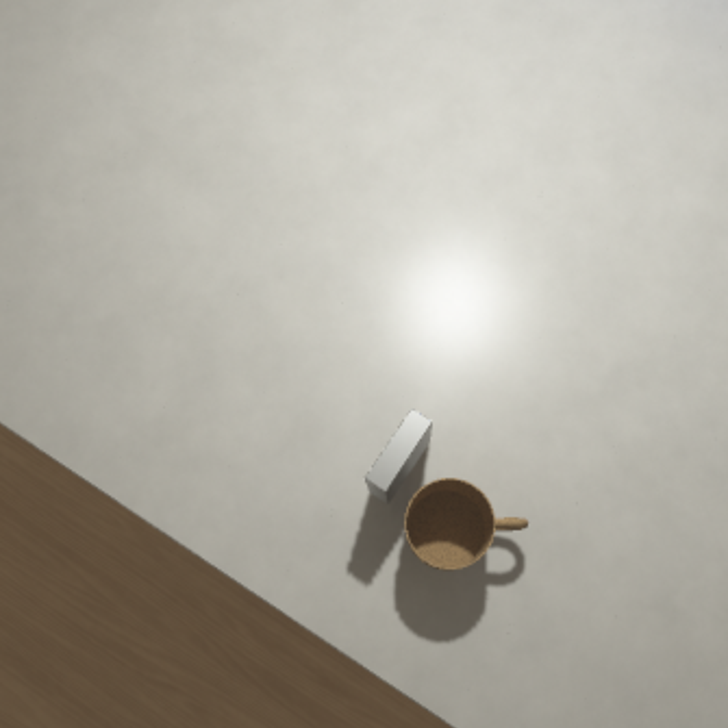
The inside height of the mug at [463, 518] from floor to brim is 7.3 cm.
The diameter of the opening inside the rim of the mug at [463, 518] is 8.5 cm.
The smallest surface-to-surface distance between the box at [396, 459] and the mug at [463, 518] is 2.2 cm.
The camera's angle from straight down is 17 degrees.
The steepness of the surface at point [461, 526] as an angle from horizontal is 0 degrees.
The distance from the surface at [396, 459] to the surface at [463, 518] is 13.0 cm.
